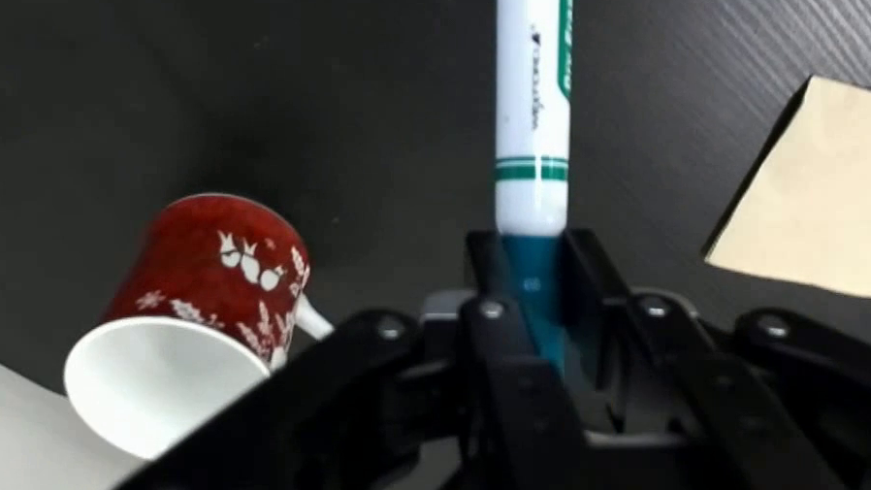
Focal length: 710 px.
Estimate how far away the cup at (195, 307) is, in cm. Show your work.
True span ~ 12.6 cm
Edges: (70, 400), (297, 233)
Span in pixels = sqrt((297 - 70)**2 + (400 - 233)**2) = 282 px
Distance from the camera = focal length * true span / span in pixels = 710 * 12.6 / 282 = 31.7 cm
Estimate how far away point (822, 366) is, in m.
0.110
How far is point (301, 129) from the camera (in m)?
0.337
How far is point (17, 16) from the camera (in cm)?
31.0
